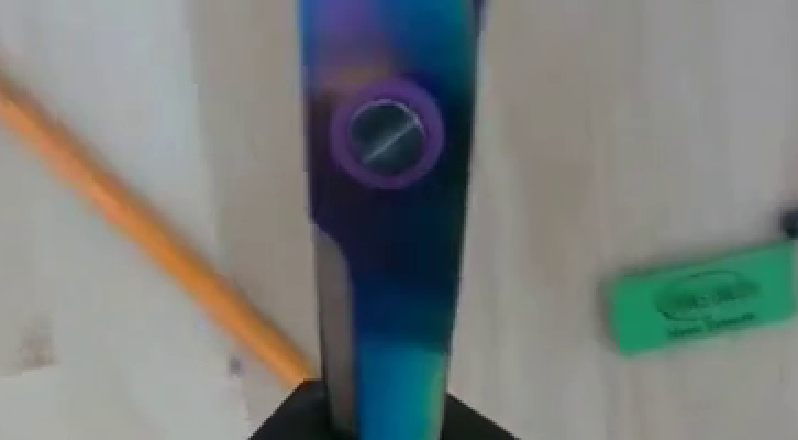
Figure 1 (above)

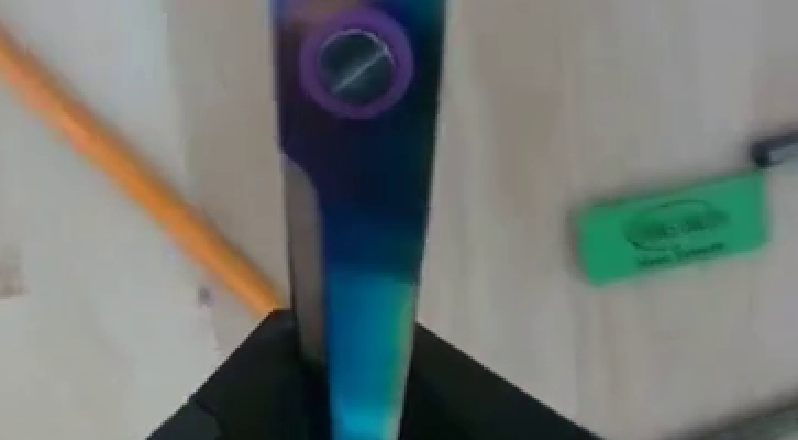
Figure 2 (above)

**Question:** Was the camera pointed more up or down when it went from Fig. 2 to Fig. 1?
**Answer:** up

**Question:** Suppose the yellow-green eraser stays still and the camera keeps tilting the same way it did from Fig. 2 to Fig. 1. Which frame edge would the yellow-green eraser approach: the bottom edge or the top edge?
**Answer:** the bottom edge

